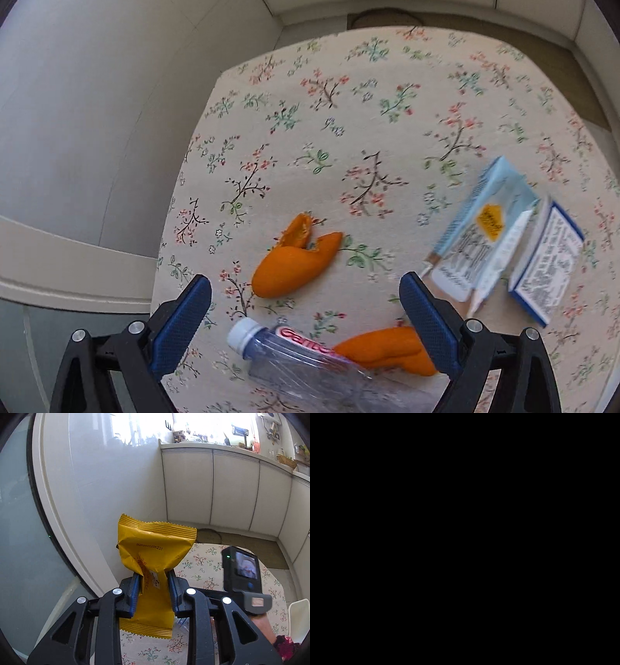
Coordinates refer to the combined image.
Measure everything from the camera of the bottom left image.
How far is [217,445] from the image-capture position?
55.8cm

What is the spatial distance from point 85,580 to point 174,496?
91.3 centimetres

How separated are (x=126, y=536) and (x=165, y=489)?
0.939 m

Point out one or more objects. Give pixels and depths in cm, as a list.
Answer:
- yellow snack wrapper [155, 552]: 9.8 cm

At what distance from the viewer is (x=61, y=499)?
14.0 centimetres

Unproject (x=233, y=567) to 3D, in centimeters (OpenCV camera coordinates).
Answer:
(11.3, 4.1, 14.2)

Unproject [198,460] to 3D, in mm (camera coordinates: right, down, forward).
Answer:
(317, -580, 693)

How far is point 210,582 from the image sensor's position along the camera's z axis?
1.145ft

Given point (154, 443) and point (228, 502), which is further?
point (228, 502)

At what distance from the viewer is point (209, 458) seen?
64.9 cm

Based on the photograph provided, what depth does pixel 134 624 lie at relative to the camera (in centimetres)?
9.2

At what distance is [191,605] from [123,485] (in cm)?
50.7

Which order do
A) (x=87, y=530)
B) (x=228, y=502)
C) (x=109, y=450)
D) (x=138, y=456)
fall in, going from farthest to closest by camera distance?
(x=228, y=502), (x=138, y=456), (x=109, y=450), (x=87, y=530)

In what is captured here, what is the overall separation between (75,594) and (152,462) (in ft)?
2.560

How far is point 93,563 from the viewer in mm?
231

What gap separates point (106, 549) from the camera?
42.6 cm

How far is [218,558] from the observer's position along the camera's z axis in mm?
422

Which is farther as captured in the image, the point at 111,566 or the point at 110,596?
the point at 111,566
